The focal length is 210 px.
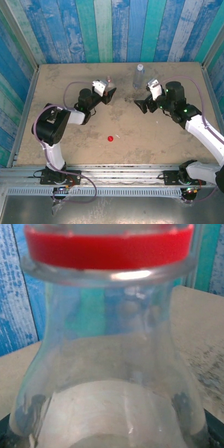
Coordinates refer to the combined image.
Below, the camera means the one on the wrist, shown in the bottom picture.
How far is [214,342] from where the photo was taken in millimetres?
422

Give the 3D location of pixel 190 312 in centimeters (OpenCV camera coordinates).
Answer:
(20.0, -6.0, 54.2)

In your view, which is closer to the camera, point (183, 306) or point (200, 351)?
point (200, 351)

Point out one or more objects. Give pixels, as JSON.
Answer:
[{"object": "red neck ring", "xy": [106, 248]}]

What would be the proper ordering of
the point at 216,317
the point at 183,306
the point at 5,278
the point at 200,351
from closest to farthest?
the point at 5,278 < the point at 200,351 < the point at 216,317 < the point at 183,306

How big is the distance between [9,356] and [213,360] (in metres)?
0.369

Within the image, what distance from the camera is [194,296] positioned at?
2.081ft

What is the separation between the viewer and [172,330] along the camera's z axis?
1.516 feet

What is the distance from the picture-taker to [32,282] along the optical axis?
40.2cm

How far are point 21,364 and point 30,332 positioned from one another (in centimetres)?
8.8

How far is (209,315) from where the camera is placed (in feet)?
1.721

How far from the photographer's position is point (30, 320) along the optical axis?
1.404ft

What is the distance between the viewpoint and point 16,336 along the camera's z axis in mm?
418

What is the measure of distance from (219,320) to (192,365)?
195 millimetres

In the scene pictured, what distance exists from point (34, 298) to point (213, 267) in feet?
1.884

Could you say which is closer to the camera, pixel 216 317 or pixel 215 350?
pixel 215 350

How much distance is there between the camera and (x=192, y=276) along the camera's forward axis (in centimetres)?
74.1

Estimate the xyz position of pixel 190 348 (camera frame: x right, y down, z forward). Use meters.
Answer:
(0.149, 0.023, 0.407)
